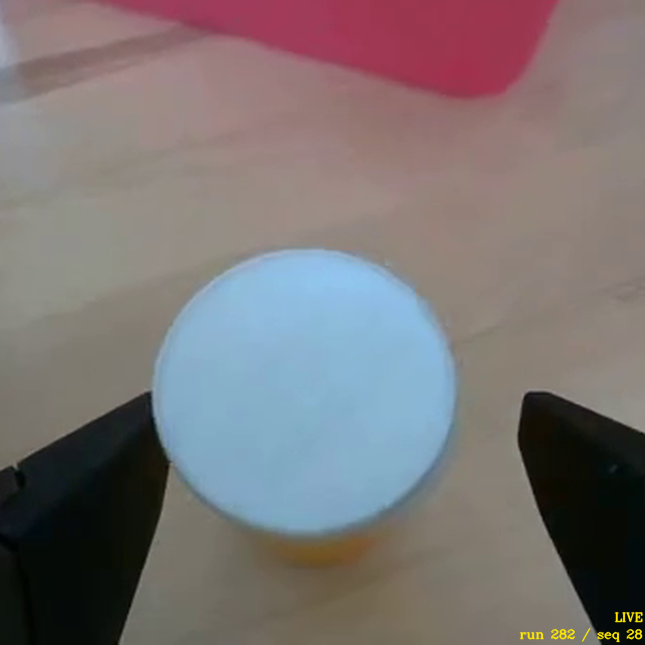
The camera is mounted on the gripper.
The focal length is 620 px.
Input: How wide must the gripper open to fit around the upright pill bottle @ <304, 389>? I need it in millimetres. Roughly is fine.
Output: Just about 43 mm.
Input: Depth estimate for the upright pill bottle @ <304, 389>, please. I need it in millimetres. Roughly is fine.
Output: Estimated at 86 mm.
